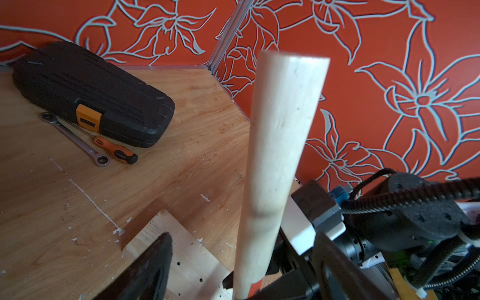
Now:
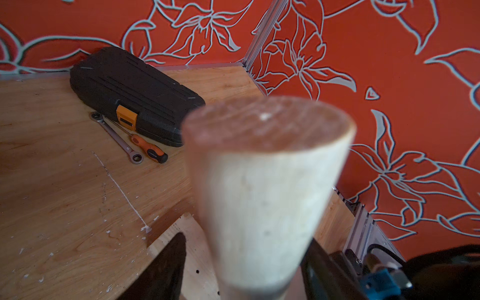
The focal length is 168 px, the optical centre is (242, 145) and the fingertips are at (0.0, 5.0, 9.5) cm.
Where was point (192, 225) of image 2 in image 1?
[170, 221]
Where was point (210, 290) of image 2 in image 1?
[192, 278]
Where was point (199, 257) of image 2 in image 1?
[179, 249]
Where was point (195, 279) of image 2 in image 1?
[177, 271]
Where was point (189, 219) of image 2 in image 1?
[166, 216]
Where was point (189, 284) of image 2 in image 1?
[171, 276]
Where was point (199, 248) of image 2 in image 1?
[178, 241]
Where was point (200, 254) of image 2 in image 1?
[180, 247]
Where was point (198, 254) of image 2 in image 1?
[178, 247]
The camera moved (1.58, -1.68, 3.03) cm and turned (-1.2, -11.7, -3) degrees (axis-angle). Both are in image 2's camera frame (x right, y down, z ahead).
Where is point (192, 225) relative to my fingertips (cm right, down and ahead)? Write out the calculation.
Match in image 1: (170, 221)
Lens distortion: small
Without the rotation = (170, 221) rotated by (1.2, 11.7, 3) degrees = (205, 209)
Parallax in y = 209 − 225 = -16 px
Pixels from centre = 209 − 145 = 64 px
Depth = (focal length × move down − pixels from centre × move ahead) ÷ parallax = (168 × (-1.68) − 64 × 3.03) ÷ (-16) = (-282.24 − 193.92) ÷ (-16) = -476.16 ÷ (-16) = 29.8 cm
Right of the camera ≈ -8.9 cm
Down from the camera ≈ 13.4 cm
From the fingertips = (right, down, depth) − fingertips = (-8.9, 13.4, 29.8) − (0.0, 5.0, 9.5) = (-8.9, 8.4, 20.3) cm
Between the fingers? no
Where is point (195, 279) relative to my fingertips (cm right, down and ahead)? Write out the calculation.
Match in image 1: (177, 271)
Lens distortion: small
Without the rotation = (177, 271) rotated by (1.2, 11.7, 3) degrees = (209, 256)
Parallax in y = 256 − 279 = -23 px
Pixels from centre = 256 − 145 = 111 px
Depth = (focal length × move down − pixels from centre × move ahead) ÷ parallax = (168 × (-1.68) − 111 × 3.03) ÷ (-23) = (-282.24 − 336.33) ÷ (-23) = -618.57 ÷ (-23) = 26.9 cm
Right of the camera ≈ -7.7 cm
Down from the camera ≈ 20.1 cm
From the fingertips = (right, down, depth) − fingertips = (-7.7, 20.1, 26.9) − (0.0, 5.0, 9.5) = (-7.7, 15.1, 17.4) cm
Between the fingers? no
